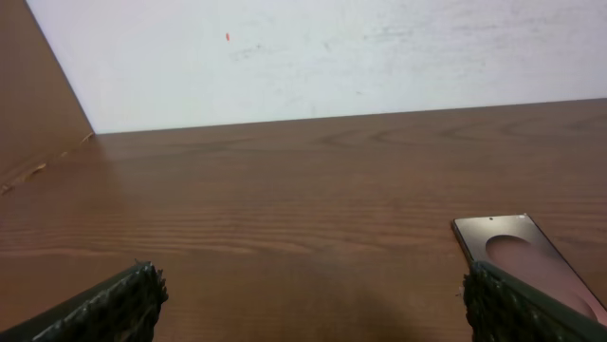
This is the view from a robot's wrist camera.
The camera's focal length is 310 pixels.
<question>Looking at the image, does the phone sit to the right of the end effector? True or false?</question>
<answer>true</answer>
